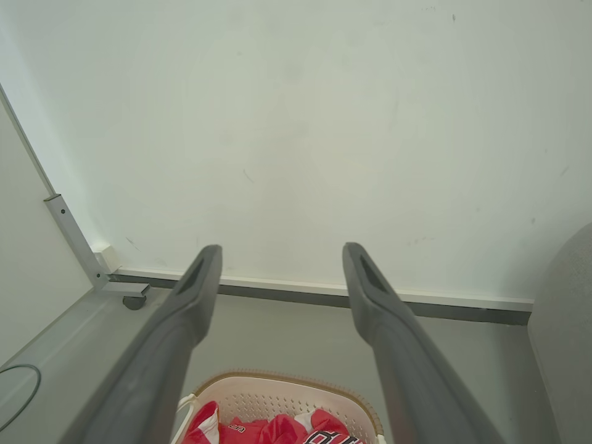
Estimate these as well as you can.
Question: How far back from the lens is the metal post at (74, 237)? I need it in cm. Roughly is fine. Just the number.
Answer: 82

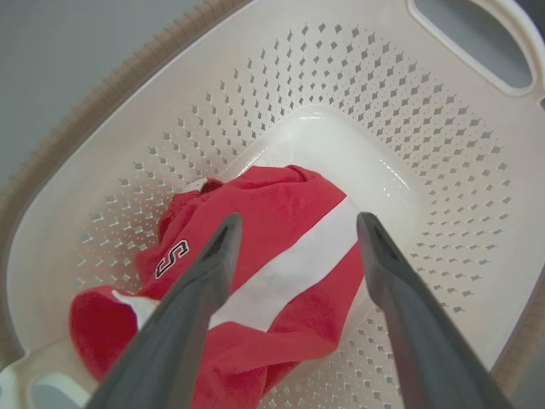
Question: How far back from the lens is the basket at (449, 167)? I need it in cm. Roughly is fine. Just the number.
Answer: 21

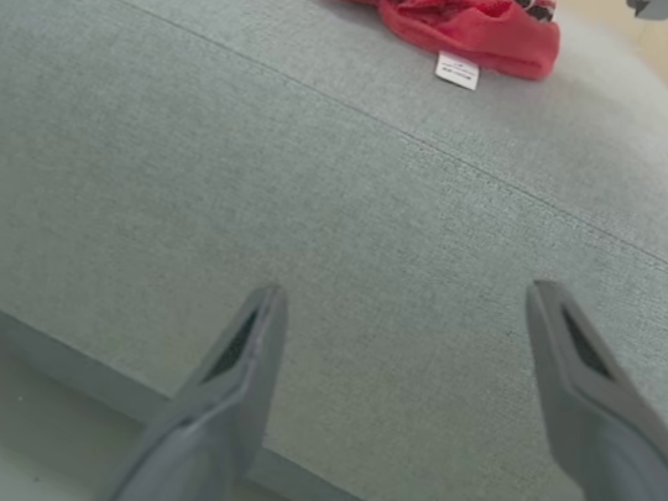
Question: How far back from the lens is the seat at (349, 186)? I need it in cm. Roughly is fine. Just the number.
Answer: 32

